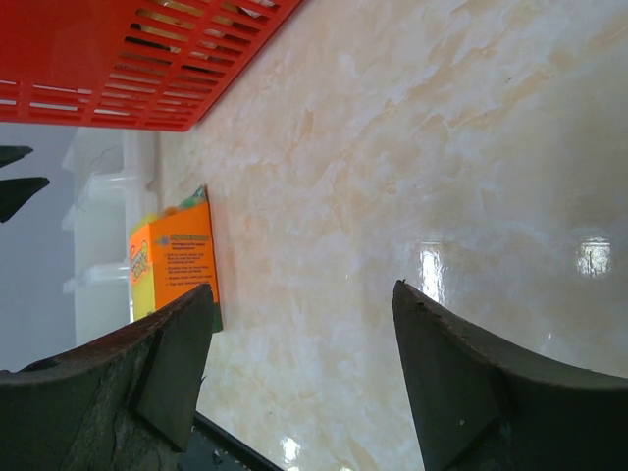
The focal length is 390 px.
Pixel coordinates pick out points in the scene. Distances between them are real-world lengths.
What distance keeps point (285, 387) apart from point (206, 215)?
7.81 inches

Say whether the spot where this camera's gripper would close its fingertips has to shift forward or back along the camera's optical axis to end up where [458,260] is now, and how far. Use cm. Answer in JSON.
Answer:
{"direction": "forward", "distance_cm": 5.0}

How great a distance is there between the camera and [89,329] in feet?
1.917

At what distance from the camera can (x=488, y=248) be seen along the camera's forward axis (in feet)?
0.614

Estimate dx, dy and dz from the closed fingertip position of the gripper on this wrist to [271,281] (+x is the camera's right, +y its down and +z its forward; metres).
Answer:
(-0.033, 0.016, 0.180)

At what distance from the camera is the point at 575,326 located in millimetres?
159

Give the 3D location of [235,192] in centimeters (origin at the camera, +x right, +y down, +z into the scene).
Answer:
(-7.6, -4.5, 37.7)

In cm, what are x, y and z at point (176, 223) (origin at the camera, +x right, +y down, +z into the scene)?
(-13.9, -1.6, 38.6)

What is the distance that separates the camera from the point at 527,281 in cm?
17.3

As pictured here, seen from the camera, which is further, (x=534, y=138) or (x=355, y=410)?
(x=355, y=410)

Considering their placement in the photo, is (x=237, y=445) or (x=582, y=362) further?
(x=237, y=445)

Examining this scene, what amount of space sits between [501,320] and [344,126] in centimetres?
15.7

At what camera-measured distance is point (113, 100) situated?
13.82 inches

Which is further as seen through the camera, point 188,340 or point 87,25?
point 87,25

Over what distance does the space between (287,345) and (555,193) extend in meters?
0.221

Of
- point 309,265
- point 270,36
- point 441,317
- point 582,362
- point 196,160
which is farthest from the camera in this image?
point 196,160

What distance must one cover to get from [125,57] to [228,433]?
1.181 feet

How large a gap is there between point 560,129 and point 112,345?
0.605 ft

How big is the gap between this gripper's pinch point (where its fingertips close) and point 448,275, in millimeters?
93

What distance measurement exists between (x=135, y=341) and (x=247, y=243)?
0.274m

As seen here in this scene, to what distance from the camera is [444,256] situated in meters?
0.205

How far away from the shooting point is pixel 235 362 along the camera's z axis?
1.224ft

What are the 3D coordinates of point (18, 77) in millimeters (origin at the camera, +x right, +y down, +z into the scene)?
(-226, -124, 291)

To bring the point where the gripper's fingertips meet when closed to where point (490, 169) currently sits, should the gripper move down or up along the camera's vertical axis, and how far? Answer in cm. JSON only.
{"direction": "up", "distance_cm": 5.4}

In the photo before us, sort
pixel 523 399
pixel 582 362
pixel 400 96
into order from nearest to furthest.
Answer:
pixel 523 399
pixel 582 362
pixel 400 96

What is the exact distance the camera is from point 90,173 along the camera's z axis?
519mm

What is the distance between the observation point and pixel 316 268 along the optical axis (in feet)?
0.933
